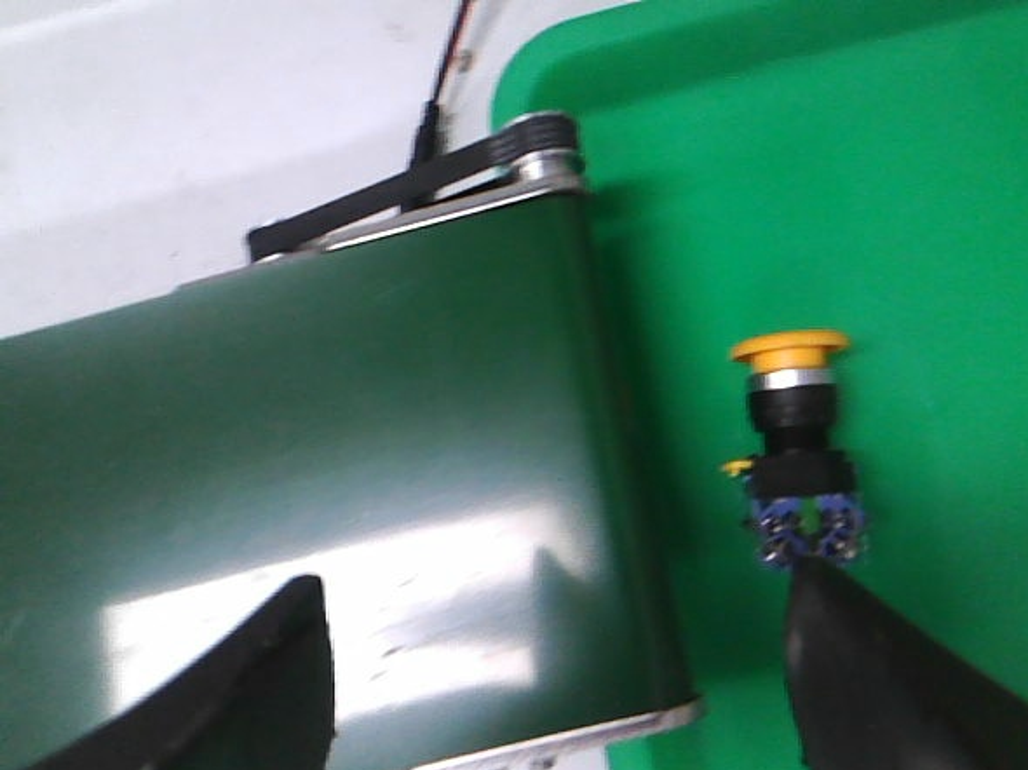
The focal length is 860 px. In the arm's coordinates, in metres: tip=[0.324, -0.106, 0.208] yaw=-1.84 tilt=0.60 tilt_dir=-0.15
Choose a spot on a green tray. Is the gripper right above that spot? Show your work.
Green tray: pixel (889, 173)
Where the gripper would land: (611, 619)
Offset right in the picture ≈ 0.105 m
Offset up in the picture ≈ 0.157 m
Picture right, in the arm's axes = (cos(yaw), sin(yaw)) = (cos(-1.84), sin(-1.84)) = (-0.266, -0.964)
Picture up, in the arm's axes = (-sin(yaw), cos(yaw)) = (0.964, -0.266)
Move = offset right × picture right + offset up × picture up = 0.105 × (-0.266, -0.964) + 0.157 × (0.964, -0.266) = (0.123, -0.143) m
New position = tip + move = (0.324, -0.106) + (0.123, -0.143) = (0.447, -0.249) m
Distance to move = √(0.123² + (-0.143)²) = 0.189 m
Lined up (within 0.02 m)? 0.189 ≥ 0.02, so no
